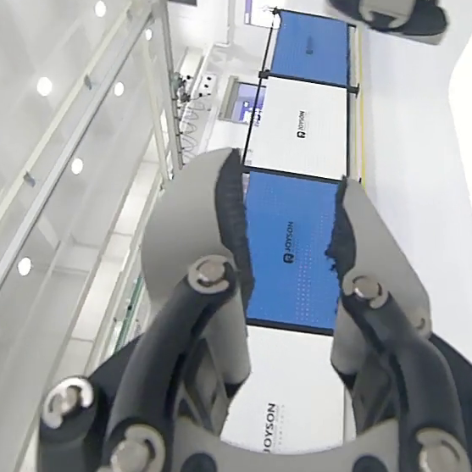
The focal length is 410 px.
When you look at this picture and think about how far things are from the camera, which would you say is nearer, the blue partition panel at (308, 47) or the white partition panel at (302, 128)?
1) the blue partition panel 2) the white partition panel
2
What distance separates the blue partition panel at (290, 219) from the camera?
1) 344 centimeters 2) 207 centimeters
1
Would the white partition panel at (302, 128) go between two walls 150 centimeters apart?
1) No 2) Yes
2
